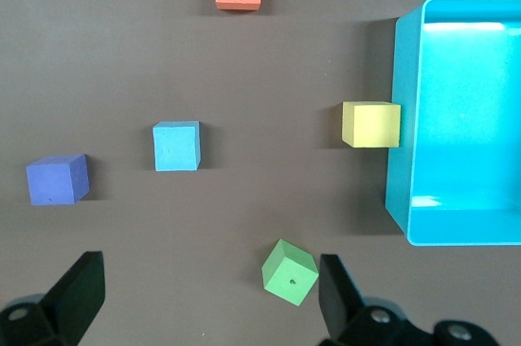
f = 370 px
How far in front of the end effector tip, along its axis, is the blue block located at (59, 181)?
about 35.1 centimetres
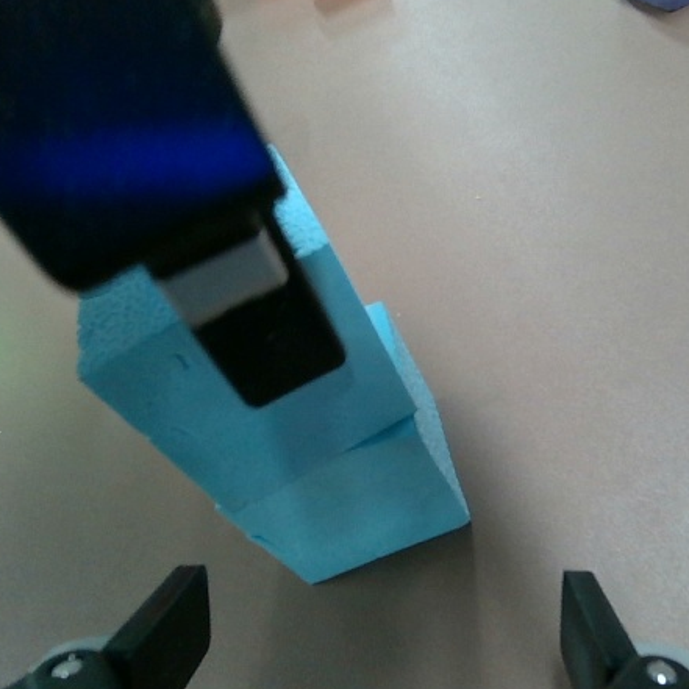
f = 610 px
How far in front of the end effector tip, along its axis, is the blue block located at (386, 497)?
about 2.7 centimetres
